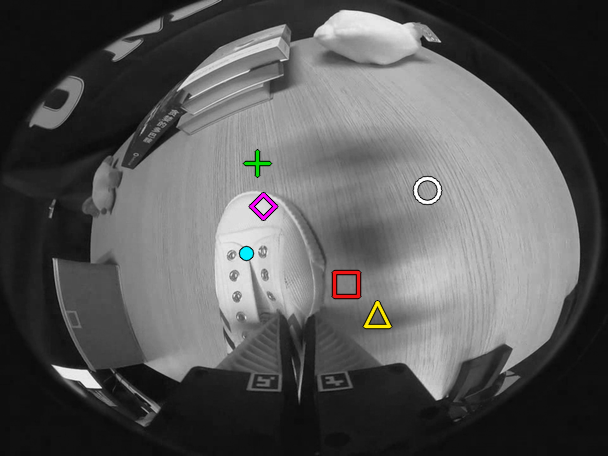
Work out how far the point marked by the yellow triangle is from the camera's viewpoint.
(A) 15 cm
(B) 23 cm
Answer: A
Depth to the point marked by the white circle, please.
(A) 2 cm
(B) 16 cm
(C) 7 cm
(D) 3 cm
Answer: B
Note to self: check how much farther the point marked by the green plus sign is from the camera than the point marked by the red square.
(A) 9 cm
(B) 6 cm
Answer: B
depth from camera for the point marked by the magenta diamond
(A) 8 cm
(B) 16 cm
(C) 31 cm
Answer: B
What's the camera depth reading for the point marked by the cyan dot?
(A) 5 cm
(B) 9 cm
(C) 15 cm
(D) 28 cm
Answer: C
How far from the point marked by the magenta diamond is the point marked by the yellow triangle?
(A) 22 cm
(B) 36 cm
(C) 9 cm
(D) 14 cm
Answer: D
